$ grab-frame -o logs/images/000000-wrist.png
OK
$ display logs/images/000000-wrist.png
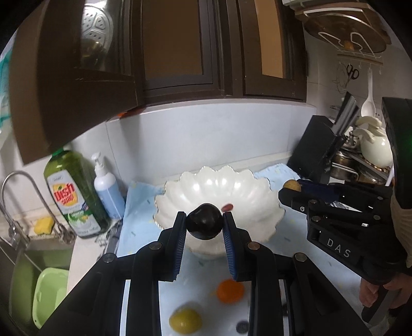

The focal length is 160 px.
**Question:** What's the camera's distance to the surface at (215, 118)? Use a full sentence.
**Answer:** The distance from the camera to the surface at (215, 118) is 41.1 cm.

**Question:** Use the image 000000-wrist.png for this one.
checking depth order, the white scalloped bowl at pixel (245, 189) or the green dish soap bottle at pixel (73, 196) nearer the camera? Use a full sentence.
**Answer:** The nearer to the camera, of the white scalloped bowl at pixel (245, 189) and the green dish soap bottle at pixel (73, 196), is the green dish soap bottle.

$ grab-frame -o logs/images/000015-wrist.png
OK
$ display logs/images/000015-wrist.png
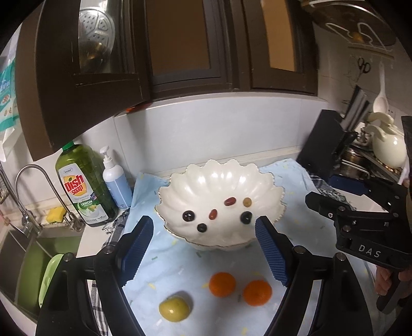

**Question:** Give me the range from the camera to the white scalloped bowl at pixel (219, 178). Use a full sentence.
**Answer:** Relative to the camera, the white scalloped bowl at pixel (219, 178) sits at a depth of 45.0 cm.

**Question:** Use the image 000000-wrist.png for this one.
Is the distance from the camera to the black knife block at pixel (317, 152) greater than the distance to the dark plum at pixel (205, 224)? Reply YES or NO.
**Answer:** YES

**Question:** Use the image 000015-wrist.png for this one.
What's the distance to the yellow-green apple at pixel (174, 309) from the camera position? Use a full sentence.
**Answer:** The depth of the yellow-green apple at pixel (174, 309) is 16.6 cm.

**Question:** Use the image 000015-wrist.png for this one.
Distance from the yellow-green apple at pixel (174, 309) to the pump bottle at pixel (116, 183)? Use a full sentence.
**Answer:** The real-world distance between the pump bottle at pixel (116, 183) and the yellow-green apple at pixel (174, 309) is approximately 31.4 cm.

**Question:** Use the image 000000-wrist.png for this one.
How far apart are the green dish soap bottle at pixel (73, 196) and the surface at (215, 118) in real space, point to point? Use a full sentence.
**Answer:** Taking depth into account, the green dish soap bottle at pixel (73, 196) and the surface at (215, 118) are 40.3 cm apart.

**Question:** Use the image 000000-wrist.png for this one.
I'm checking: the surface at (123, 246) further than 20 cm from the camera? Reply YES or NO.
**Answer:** YES

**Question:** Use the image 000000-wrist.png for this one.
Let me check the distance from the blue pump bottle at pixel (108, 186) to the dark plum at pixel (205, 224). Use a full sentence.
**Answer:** The distance of the blue pump bottle at pixel (108, 186) from the dark plum at pixel (205, 224) is about 31.0 cm.

